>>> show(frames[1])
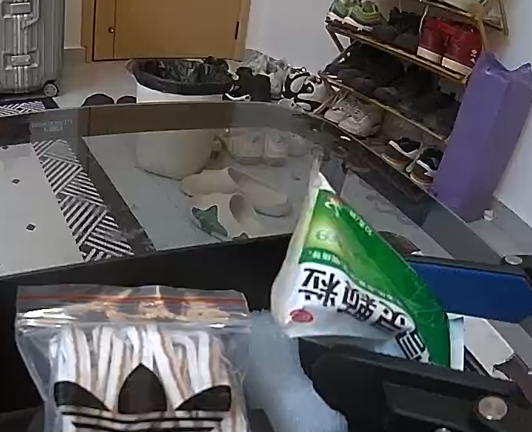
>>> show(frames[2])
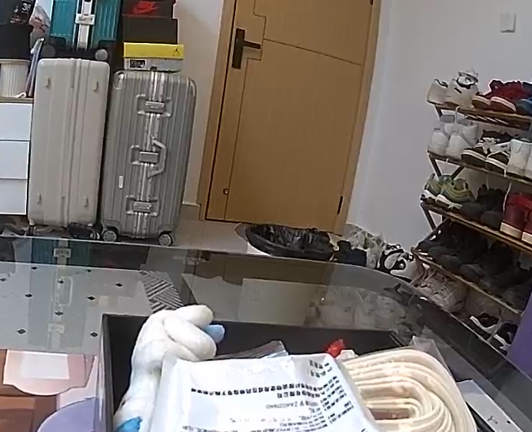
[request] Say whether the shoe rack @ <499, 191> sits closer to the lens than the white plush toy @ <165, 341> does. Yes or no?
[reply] No.
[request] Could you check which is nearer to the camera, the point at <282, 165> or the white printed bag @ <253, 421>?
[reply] white printed bag @ <253, 421>
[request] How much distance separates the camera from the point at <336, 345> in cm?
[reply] 26.3
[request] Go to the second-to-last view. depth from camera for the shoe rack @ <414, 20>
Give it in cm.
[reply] 158.4
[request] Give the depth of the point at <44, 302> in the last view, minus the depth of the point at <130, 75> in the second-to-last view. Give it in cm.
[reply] -170.1
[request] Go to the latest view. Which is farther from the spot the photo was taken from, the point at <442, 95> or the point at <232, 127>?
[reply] point at <232, 127>
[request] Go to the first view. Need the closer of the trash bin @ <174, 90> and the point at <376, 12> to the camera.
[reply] trash bin @ <174, 90>
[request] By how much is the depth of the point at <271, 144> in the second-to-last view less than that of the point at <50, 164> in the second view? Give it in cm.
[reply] 123.6
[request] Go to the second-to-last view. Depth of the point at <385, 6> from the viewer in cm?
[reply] 172.3
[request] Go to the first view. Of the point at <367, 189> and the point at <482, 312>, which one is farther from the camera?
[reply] point at <367, 189>
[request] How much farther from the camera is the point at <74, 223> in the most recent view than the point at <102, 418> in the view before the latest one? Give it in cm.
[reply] 176.6
